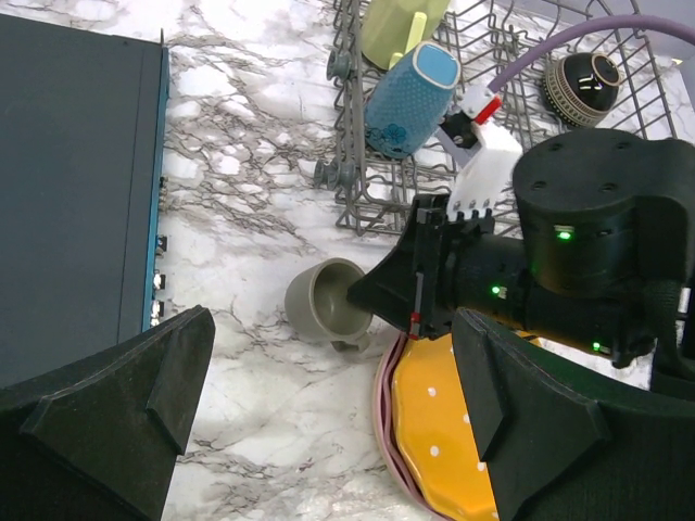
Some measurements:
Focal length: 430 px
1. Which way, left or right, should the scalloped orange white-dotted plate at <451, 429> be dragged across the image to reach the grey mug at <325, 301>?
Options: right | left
left
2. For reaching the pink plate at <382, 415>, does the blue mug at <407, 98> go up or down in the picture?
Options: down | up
down
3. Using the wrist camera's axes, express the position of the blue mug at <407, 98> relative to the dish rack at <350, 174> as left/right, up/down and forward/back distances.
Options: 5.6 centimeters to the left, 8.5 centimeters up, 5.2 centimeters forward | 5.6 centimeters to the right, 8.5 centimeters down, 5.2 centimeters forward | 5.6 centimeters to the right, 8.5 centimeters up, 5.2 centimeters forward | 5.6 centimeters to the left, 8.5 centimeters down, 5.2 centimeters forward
5.6 centimeters to the right, 8.5 centimeters up, 5.2 centimeters forward
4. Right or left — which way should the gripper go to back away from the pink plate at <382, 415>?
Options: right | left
left
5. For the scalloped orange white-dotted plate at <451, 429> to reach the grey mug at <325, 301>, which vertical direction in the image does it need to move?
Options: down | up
up
